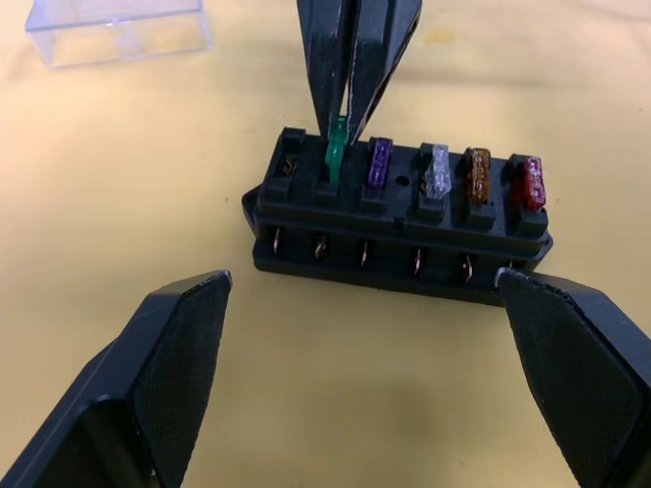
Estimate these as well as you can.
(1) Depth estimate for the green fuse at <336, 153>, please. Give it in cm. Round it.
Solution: Approx. 12 cm.
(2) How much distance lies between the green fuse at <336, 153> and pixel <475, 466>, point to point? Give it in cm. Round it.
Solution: Approx. 9 cm.
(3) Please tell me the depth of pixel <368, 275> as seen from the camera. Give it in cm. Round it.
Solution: Approx. 13 cm.
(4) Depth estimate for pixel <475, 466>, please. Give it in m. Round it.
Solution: Approx. 0.10 m.
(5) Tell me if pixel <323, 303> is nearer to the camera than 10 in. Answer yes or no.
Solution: Yes.
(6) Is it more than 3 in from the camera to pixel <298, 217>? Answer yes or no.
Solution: Yes.
